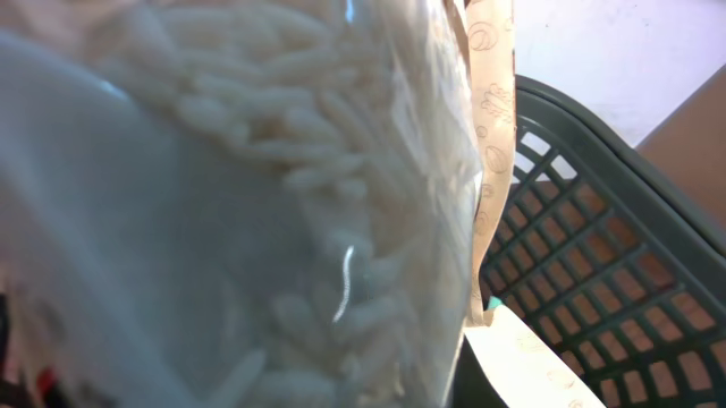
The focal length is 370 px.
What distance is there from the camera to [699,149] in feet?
2.175

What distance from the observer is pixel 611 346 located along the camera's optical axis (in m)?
0.301

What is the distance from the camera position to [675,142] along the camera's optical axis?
0.693 meters

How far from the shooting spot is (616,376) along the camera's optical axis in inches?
11.79

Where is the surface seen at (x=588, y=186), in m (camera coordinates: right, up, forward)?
(0.188, 0.015, 0.309)

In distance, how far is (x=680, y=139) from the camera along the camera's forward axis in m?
0.687

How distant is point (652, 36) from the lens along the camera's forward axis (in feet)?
1.677

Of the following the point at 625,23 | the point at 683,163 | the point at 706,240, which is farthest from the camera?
the point at 683,163

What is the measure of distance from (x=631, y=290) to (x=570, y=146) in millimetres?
126

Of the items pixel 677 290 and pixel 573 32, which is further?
pixel 573 32

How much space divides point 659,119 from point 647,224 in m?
0.592

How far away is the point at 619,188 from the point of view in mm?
288

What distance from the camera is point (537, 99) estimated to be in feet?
1.054

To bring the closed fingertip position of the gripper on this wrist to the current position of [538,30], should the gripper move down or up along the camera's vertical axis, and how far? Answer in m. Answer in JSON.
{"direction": "up", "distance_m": 0.241}

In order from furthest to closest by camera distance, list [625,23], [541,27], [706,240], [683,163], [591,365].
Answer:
[683,163]
[625,23]
[541,27]
[591,365]
[706,240]

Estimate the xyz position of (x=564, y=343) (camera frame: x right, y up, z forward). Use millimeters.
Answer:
(183, -129, 337)

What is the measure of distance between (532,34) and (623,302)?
0.316 m

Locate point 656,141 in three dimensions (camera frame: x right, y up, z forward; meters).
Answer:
(0.575, 0.126, 0.721)

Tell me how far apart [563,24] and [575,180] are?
23.8 cm

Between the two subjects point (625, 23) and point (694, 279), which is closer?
point (694, 279)

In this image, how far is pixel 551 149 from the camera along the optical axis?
331 millimetres

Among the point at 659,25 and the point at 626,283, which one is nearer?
the point at 626,283

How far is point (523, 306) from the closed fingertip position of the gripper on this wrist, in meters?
0.331

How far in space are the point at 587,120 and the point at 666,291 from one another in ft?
0.476

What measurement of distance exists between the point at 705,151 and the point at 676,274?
0.573 metres

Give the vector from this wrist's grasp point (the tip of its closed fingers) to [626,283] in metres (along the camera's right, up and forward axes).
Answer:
(0.208, -0.029, 0.195)
